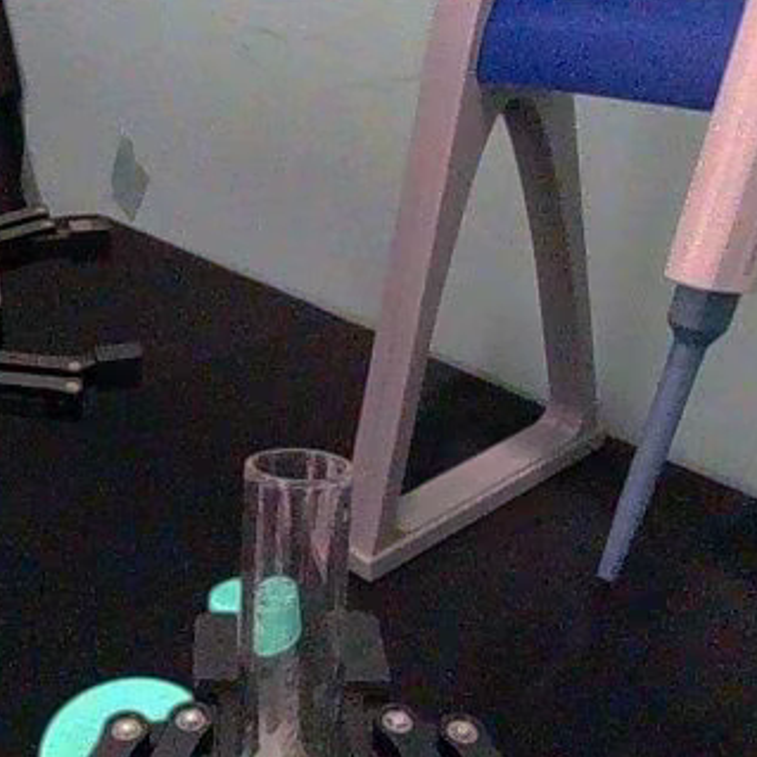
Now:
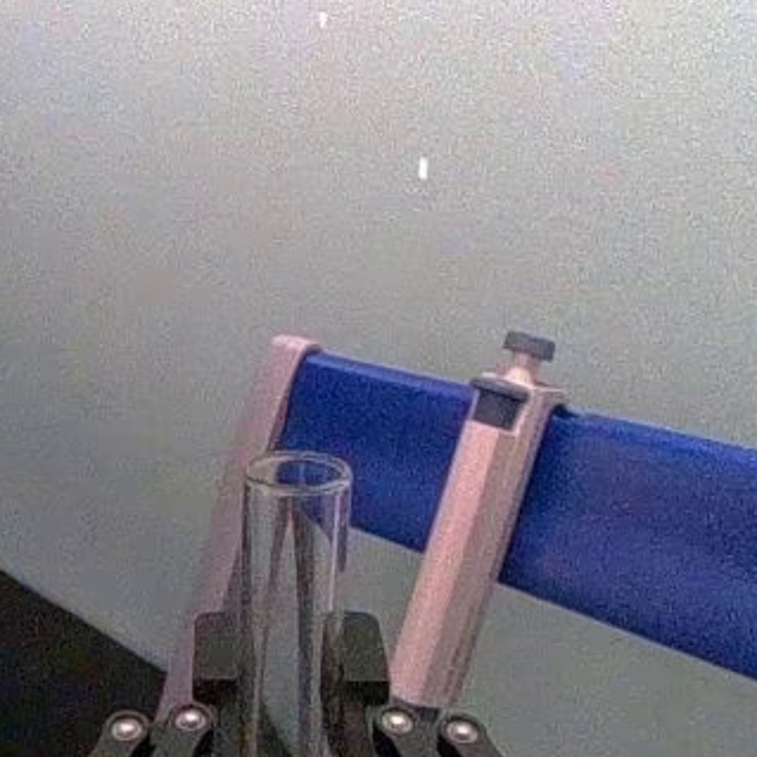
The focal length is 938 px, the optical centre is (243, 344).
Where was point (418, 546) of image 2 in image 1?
[704, 105]
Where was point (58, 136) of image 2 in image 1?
out of view
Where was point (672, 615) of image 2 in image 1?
out of view
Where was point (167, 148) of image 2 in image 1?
out of view
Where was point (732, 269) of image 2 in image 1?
out of view
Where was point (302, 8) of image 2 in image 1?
out of view
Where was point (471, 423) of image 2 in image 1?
out of view
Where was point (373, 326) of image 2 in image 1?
out of view
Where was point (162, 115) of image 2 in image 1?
out of view
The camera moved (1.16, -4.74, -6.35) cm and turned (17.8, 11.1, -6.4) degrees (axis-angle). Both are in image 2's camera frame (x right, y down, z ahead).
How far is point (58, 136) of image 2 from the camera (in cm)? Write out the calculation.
Match in image 1: out of view, so can't triangulate
Depth by eye ≈ 73.3 cm
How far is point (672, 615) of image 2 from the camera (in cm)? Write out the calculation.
Match in image 1: out of view, so can't triangulate
Depth by eye ≈ 29.8 cm
